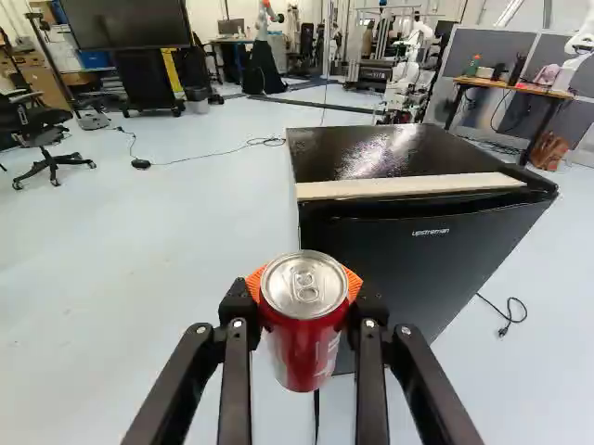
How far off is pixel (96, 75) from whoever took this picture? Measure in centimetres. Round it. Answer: 424 centimetres.
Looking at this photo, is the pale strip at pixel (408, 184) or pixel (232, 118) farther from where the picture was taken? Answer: Pixel (232, 118) is the farther one.
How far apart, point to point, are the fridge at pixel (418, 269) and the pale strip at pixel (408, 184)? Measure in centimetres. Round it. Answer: Looks like 19 centimetres.
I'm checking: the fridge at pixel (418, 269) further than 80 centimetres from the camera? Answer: no
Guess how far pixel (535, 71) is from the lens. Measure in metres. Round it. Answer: 2.32 metres, roughly.
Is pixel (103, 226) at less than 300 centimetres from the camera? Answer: yes
